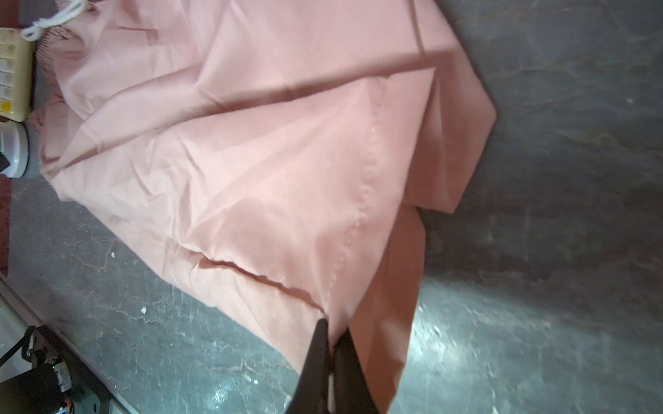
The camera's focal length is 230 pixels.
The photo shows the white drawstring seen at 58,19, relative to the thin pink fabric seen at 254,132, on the left.
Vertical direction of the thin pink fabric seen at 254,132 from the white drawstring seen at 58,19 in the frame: down
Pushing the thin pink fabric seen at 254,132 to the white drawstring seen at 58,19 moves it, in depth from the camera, farther
